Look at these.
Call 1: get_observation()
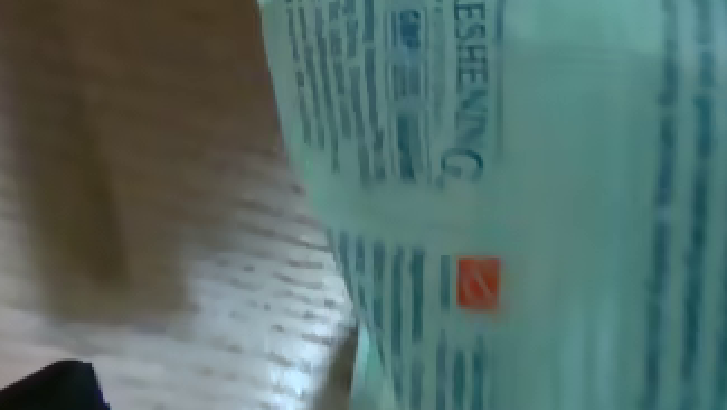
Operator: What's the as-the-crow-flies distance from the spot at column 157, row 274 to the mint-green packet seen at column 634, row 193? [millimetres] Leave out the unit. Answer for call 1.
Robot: 77
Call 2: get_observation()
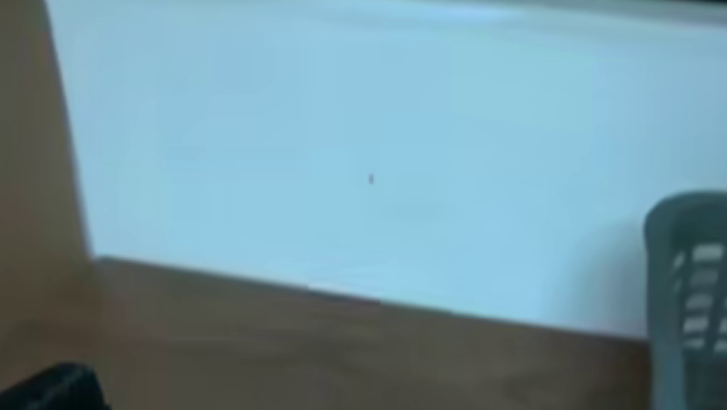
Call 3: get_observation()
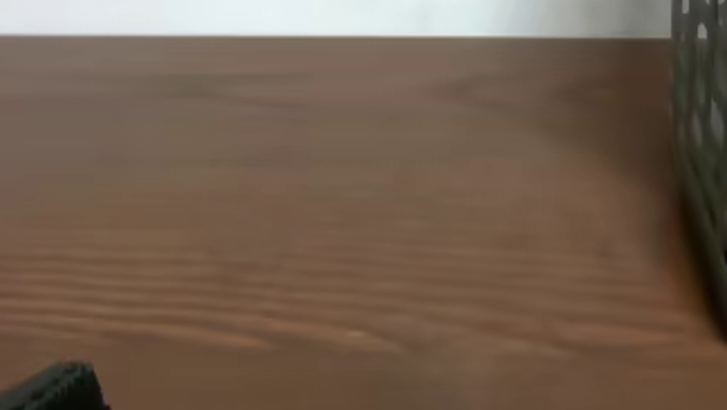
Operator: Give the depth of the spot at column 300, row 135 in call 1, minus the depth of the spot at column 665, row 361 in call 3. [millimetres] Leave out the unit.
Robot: -227
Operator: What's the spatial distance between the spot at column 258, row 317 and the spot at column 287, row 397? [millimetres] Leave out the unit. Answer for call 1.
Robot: 16
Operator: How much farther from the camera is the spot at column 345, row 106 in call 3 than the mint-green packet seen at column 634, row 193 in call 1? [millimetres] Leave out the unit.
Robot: 463
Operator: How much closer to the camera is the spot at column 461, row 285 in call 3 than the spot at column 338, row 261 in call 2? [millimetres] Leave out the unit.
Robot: 507
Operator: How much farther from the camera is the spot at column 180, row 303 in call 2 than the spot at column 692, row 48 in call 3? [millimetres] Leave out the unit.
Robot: 564
